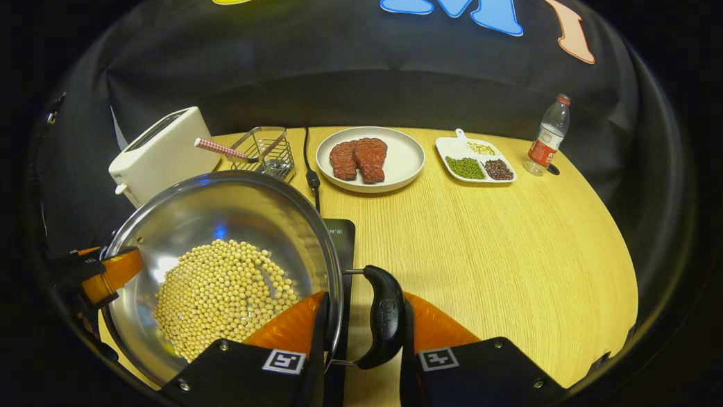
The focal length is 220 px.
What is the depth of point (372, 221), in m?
0.334
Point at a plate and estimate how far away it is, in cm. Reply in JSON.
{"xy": [406, 155], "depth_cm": 44.0}
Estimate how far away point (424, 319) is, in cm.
9.7
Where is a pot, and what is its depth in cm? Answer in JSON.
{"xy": [236, 205], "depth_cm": 22.1}
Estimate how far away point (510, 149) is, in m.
0.468
